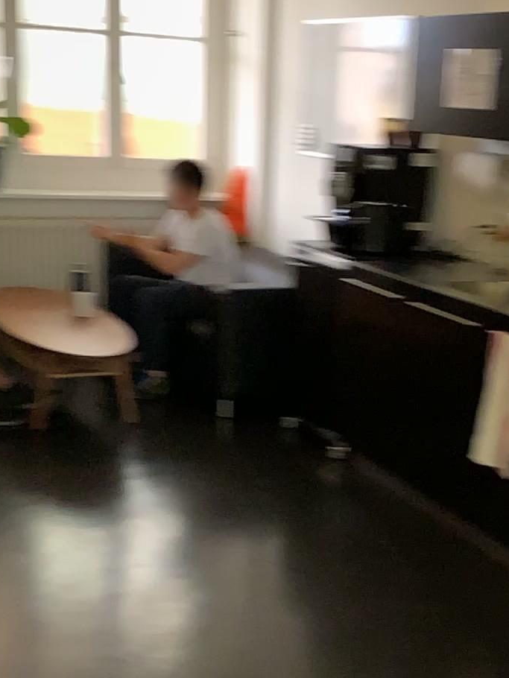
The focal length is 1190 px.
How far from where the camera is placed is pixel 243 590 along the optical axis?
3831mm

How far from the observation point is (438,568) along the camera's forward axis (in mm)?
4043

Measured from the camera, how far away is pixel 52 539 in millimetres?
4192

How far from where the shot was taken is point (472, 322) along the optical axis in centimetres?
416

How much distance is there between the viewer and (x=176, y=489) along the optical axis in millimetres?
4761

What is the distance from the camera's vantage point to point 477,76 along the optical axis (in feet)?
15.1

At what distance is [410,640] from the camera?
3490 millimetres

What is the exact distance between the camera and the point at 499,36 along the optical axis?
14.4 ft
